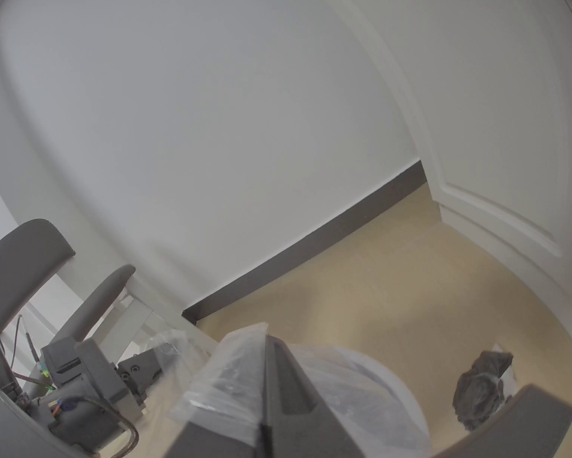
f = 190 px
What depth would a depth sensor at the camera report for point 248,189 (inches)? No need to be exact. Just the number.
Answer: 24
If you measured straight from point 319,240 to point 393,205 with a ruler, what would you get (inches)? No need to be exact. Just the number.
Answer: 12
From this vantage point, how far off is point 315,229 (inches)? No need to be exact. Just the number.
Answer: 27
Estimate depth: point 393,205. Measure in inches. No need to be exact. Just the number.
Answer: 27
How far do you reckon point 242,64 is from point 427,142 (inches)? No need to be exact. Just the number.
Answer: 20
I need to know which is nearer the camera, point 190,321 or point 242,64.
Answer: point 242,64
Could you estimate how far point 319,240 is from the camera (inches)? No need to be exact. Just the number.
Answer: 28
